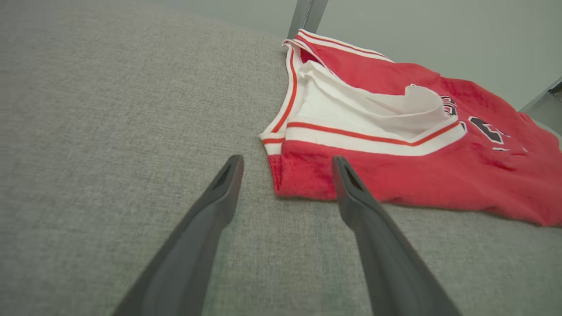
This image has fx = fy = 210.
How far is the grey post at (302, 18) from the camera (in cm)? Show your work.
Actual size ≈ 7.4 cm
Opposite edges: (293, 15), (319, 23)
Size in pixels = √((319 − 293)² + (23 − 15)²) = 27 px
Depth = focal length × actual size / size in pixels = 210 × 7.4 / 27 = 57.6 cm
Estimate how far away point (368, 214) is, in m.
0.074
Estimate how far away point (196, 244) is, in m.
0.065
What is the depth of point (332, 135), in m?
0.136
